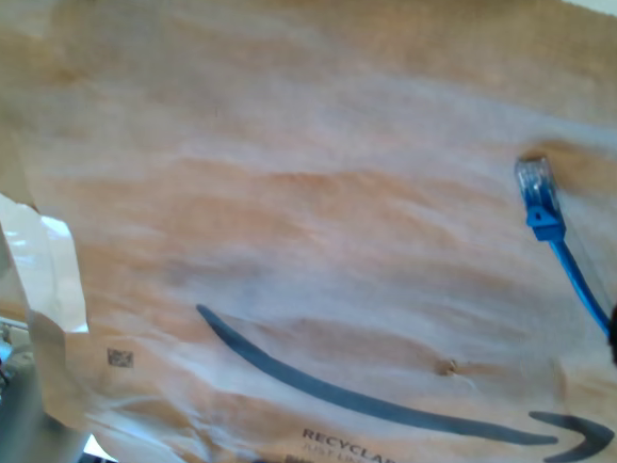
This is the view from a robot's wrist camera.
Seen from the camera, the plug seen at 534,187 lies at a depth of 25.7 centimetres.
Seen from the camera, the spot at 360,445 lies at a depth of 48.1 centimetres.
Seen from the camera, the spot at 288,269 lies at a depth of 35.5 centimetres.
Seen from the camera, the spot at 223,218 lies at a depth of 33.7 centimetres.
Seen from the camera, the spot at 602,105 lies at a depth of 21.9 centimetres.
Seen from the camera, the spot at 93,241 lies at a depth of 38.1 centimetres.
